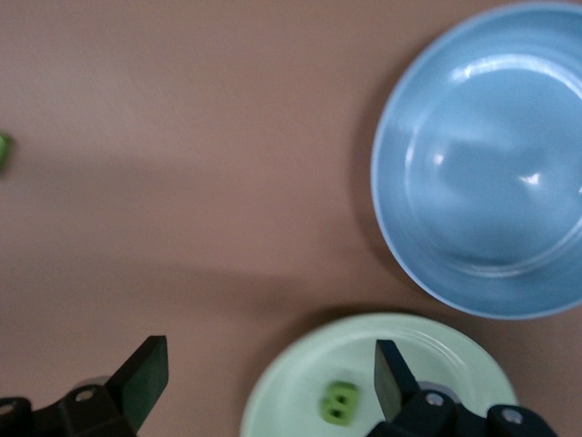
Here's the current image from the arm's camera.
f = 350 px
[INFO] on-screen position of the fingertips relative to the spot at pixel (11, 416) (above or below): above
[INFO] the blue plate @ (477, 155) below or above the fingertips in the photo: above
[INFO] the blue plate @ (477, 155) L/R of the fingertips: right
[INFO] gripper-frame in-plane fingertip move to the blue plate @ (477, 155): 13.3 cm right, then 10.1 cm up
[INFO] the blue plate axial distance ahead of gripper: 7.9 cm
